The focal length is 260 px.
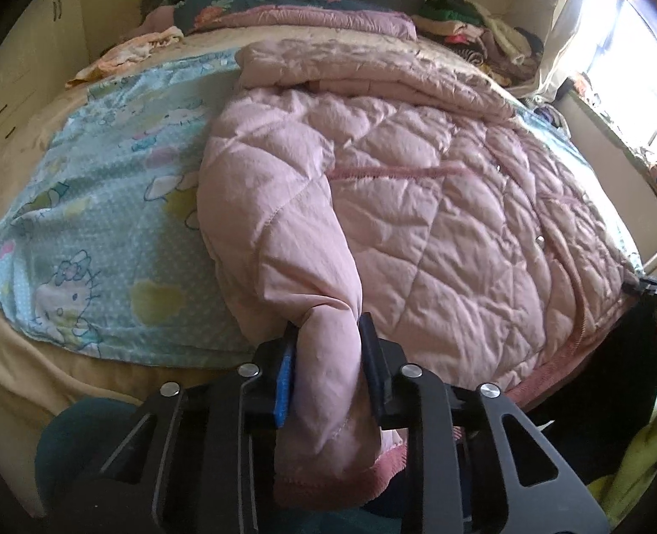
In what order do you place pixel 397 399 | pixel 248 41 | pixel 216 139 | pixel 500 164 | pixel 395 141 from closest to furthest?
pixel 397 399, pixel 216 139, pixel 395 141, pixel 500 164, pixel 248 41

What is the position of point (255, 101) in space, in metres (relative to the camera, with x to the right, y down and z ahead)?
(-0.078, -0.174, 0.228)

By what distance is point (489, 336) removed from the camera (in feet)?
0.438

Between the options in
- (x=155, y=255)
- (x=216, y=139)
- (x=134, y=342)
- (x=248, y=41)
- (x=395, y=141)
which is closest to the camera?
(x=134, y=342)

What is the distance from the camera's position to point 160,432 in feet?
0.155

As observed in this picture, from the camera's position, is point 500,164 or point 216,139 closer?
point 216,139

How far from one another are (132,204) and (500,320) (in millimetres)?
280

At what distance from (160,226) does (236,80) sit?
0.314 meters

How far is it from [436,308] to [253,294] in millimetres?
97

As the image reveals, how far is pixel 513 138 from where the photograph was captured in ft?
0.983

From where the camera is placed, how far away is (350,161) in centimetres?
18.0

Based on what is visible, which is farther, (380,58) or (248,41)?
(248,41)

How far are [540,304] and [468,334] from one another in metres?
0.089

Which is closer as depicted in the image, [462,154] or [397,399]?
[397,399]

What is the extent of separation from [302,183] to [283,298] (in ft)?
0.252

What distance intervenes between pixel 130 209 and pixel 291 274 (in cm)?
15.6

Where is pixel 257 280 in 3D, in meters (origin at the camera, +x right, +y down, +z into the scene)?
(-0.031, 0.006, 0.111)

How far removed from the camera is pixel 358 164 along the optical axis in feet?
0.587

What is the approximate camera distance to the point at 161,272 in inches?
5.58

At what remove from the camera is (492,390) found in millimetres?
63

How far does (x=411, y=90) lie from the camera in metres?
0.273

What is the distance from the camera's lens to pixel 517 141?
0.983ft

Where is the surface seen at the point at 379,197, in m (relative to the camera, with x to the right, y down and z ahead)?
(0.033, -0.045, 0.161)
